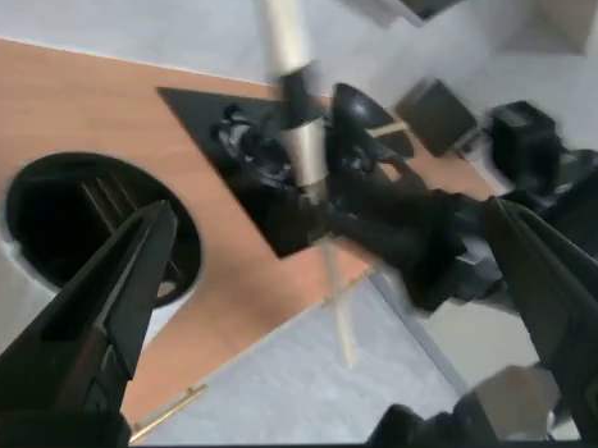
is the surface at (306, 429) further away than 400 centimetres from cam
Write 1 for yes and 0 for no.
0
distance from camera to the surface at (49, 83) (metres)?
0.645 metres
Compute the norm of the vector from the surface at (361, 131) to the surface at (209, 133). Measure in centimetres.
36.1 centimetres
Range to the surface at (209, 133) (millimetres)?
847 millimetres
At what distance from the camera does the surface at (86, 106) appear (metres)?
0.668 metres
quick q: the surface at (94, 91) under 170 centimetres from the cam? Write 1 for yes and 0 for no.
1
